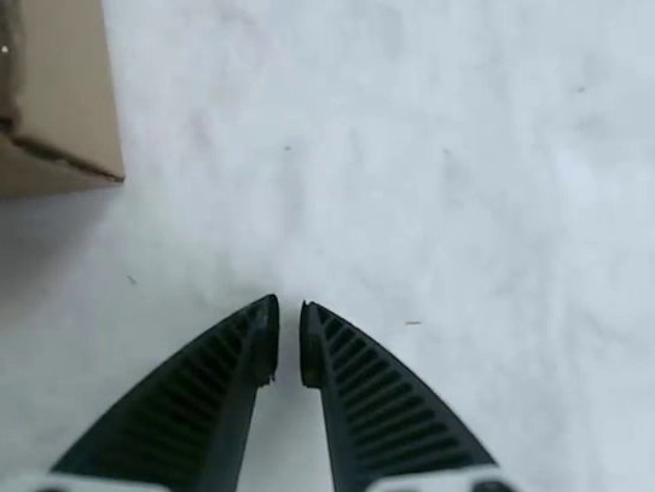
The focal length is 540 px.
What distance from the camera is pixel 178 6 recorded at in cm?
16.8

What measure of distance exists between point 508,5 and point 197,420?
0.513 ft

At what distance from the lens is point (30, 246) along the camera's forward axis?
6.35 inches

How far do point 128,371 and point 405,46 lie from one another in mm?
130

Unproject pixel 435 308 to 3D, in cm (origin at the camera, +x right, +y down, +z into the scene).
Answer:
(3.4, 2.0, 17.0)

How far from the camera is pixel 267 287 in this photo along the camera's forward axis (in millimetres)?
164

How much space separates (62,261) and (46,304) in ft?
0.04

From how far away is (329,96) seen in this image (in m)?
0.17

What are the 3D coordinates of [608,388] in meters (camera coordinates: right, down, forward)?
(0.088, 0.045, 0.172)

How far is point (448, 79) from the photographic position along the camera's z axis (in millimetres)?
174

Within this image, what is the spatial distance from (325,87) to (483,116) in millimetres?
51

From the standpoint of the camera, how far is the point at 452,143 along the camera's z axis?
0.568 feet

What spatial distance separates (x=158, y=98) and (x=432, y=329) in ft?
0.36

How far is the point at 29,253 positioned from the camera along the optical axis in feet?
0.53

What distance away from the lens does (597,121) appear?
0.18 metres

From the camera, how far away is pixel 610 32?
17.9 cm

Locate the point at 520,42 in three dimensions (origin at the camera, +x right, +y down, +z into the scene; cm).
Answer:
(6.1, -6.4, 17.6)

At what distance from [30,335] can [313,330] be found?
0.09 metres
